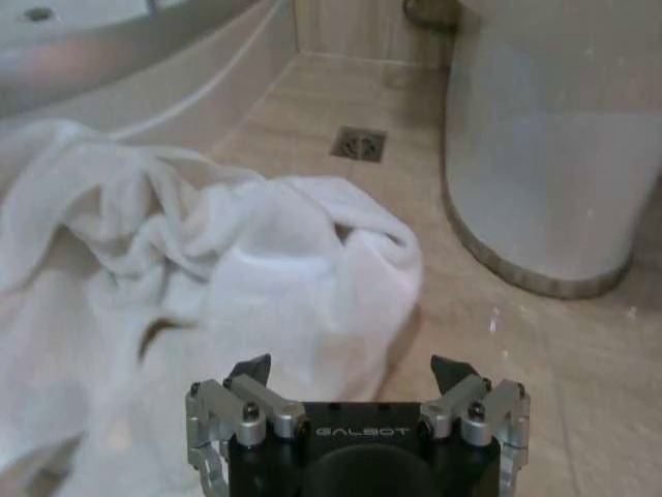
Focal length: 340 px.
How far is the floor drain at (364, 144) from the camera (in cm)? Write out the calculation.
Physical size ≈ 10.4 cm
Endpoints: (335, 140), (384, 147)
Size in the image = √((384 - 335)² + (147 - 140)²) = 49 px
Distance = focal length × physical size / size in the image = 340 × 10.4 / 49 = 72.2 cm
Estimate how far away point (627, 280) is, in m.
0.464
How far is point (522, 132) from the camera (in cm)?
38.5
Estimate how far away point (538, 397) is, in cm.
36.5
